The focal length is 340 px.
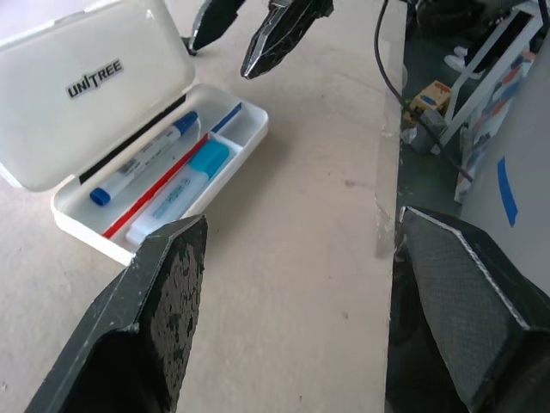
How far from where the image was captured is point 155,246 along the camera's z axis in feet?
0.241

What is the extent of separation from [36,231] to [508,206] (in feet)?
0.966

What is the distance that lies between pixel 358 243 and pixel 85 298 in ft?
0.660

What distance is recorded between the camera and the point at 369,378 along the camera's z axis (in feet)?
0.708

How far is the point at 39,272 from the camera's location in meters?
0.203

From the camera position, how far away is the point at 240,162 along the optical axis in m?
0.296

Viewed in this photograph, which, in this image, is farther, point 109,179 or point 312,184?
point 312,184

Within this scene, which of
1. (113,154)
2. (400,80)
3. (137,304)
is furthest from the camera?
(400,80)

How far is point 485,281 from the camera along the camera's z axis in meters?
0.064

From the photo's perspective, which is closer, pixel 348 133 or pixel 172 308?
pixel 172 308

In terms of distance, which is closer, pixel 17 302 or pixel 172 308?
pixel 172 308

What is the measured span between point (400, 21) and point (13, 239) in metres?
0.611

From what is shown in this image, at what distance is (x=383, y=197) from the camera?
1.057 ft

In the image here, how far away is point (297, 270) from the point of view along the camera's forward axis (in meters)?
0.250

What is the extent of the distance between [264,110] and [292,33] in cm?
10.3

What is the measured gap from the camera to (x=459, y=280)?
7.2cm

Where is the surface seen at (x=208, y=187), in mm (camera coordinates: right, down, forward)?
(-52, -15, 263)

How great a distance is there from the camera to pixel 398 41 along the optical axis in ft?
1.712

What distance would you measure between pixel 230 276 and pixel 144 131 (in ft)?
0.487

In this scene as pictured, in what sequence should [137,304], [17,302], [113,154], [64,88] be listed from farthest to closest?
[113,154] > [64,88] > [17,302] > [137,304]

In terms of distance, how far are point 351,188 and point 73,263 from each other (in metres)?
0.232

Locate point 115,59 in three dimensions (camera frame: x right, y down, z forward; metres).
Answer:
(-0.121, -0.110, 0.254)

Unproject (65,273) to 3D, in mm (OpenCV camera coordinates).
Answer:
(-129, 41, 207)
